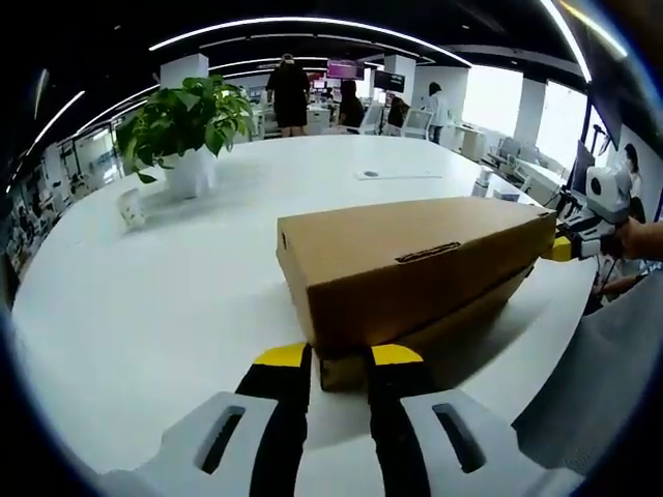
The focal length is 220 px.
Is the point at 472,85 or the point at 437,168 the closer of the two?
the point at 437,168

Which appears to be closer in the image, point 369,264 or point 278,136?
point 369,264

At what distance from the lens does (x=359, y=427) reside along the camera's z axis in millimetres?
143

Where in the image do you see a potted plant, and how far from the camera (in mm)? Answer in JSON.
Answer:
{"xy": [188, 125], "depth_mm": 316}

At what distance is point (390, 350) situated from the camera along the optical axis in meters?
0.094

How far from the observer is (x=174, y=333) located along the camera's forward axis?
19.1 centimetres

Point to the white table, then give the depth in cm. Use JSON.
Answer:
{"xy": [155, 300], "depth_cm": 22.1}

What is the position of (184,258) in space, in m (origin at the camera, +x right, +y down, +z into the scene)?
(-0.250, 0.020, 0.291)

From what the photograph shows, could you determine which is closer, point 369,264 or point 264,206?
point 369,264

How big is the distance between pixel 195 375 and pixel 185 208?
0.395 meters

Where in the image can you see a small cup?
(132,206)

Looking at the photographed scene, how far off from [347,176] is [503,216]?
0.456 meters

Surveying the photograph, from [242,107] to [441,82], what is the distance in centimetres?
666.6

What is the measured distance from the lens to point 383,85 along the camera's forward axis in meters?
3.019

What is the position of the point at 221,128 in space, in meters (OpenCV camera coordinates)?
(-0.255, -0.253, 0.373)

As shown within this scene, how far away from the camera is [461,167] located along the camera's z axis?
0.769 meters

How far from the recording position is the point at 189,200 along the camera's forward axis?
0.446 m

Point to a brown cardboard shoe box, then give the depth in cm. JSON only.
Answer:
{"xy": [414, 259], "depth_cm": 9.4}

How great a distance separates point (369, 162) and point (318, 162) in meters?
0.165

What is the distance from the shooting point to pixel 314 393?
0.168 meters

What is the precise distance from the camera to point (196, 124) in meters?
0.327
